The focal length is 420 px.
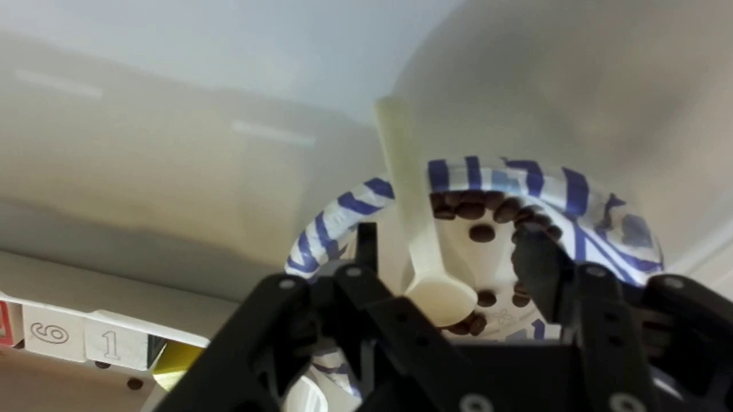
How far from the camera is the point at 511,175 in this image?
12.9 centimetres

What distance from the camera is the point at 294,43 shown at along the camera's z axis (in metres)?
0.147

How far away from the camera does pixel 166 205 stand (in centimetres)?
19.3

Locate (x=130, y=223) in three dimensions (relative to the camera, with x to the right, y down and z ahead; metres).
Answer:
(-0.114, 0.007, 0.201)

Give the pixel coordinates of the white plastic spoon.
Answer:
[416,212]

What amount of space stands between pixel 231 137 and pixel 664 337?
0.526 ft

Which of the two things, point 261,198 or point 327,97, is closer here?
point 327,97

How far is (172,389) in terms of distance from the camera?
81 millimetres

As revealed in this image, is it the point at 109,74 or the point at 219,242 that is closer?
the point at 109,74

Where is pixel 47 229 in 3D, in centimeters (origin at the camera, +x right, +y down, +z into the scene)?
(-15.9, 1.1, 20.8)

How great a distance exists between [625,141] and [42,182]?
24.7 cm

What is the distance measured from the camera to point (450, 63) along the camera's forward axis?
146mm

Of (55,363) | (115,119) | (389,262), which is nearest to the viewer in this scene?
(115,119)

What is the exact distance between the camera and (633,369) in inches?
3.03

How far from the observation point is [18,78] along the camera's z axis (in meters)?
0.163

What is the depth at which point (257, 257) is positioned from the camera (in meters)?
0.208

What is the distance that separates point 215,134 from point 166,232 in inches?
2.50

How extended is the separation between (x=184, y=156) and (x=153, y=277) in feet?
0.269
